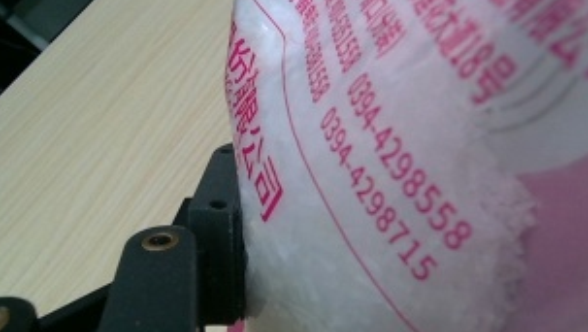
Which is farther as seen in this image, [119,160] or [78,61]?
[78,61]

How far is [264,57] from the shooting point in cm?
6.7

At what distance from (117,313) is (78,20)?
47.0 cm

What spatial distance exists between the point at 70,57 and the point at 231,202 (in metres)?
0.398

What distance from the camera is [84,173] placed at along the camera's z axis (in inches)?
11.30

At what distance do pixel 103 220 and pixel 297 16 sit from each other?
0.226m

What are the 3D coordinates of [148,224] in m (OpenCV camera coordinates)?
(-0.081, 0.032, 0.234)

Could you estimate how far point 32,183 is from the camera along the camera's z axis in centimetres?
30.9

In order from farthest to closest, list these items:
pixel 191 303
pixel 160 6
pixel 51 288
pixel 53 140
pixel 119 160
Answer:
pixel 160 6 → pixel 53 140 → pixel 119 160 → pixel 51 288 → pixel 191 303

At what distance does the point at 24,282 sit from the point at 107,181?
0.253ft

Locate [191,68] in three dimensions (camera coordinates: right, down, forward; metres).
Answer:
(-0.072, -0.068, 0.298)

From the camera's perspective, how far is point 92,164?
288 millimetres

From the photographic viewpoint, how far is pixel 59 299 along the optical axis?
233 mm

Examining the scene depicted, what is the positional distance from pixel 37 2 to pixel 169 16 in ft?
4.532

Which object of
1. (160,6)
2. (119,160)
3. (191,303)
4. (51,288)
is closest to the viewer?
(191,303)

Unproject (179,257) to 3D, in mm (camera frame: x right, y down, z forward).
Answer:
(-16, 13, 60)

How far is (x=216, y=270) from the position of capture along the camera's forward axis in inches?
2.77

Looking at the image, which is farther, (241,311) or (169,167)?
(169,167)

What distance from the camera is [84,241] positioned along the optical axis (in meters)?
0.250

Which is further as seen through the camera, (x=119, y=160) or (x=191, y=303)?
(x=119, y=160)

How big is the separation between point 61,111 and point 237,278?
0.339 metres

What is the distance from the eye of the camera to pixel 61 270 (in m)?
0.245

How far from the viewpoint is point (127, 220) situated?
0.243m
